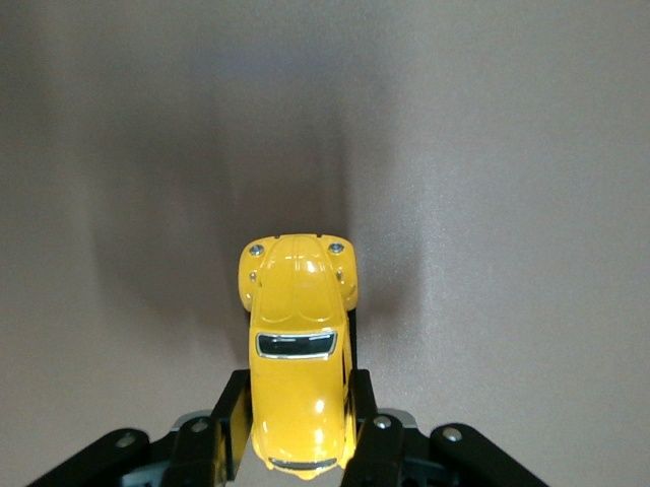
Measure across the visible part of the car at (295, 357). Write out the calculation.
Actual span ≈ 3.8 cm
Endpoints: (249, 357), (351, 357)
Span in the image = 351 - 249 = 102 px
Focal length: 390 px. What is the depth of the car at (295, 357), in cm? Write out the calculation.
Distance from the camera = focal length * actual span / span in the image = 390 * 3.8 / 102 = 14.5 cm
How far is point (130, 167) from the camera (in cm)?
16.2
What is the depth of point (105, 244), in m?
0.17
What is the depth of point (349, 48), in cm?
15.3
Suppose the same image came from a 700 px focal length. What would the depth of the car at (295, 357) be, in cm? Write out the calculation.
Distance from the camera = focal length * actual span / span in the image = 700 * 3.8 / 102 = 26.1 cm
